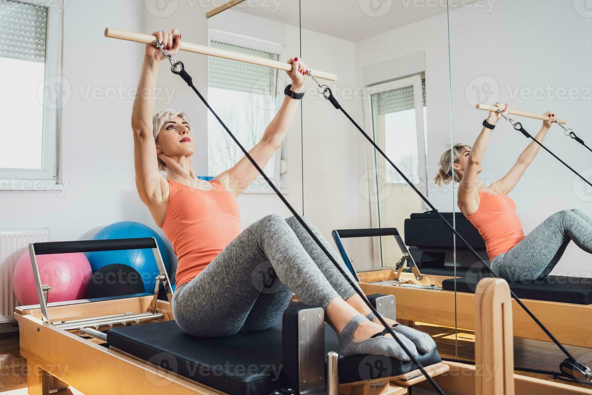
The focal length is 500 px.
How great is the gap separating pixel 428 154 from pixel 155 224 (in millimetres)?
2707

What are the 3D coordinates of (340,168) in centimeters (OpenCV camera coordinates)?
(25, -16, 274)

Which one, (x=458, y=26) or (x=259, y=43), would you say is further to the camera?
(x=259, y=43)

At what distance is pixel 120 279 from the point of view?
3.14 m

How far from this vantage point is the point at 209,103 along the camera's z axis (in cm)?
375

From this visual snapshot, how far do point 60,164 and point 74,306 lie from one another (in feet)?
5.55

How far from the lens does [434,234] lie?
7.21ft

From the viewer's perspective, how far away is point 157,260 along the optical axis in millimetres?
2412

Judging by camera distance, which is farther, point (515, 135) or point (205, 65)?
point (205, 65)

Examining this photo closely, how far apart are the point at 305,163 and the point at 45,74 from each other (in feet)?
7.03

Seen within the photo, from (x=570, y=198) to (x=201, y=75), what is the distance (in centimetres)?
281

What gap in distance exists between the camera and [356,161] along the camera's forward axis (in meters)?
2.60

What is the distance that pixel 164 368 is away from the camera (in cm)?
142

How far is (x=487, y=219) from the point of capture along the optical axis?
2010 millimetres

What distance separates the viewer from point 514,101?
1.96 metres

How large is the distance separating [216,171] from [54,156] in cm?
120

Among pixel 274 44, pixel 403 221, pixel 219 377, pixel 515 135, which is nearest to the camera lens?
pixel 219 377

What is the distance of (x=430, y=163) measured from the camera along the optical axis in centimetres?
219

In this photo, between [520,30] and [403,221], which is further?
[403,221]

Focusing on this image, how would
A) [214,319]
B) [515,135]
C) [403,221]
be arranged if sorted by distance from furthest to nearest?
[403,221], [515,135], [214,319]

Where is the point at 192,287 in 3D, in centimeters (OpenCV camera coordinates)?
(-32, 28, 154)

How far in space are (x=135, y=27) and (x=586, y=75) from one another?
11.7 feet

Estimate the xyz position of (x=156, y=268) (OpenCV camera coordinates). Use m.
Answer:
(-0.99, 0.51, 3.56)
